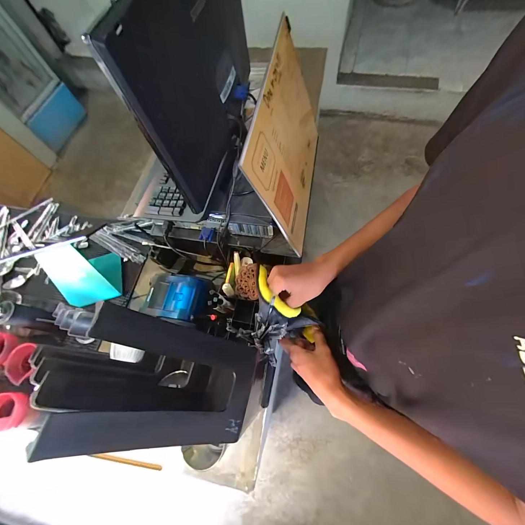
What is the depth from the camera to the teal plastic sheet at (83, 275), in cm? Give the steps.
Edges: (35, 258), (121, 258)
True span parallel to the image plane ≈ 23.1 cm
Span in pixels = 121 − 35 = 86 px
Focal length ≈ 240 px
Distance = focal length × true span ÷ span in pixels = 240 × 23.1 ÷ 86 = 64.5 cm
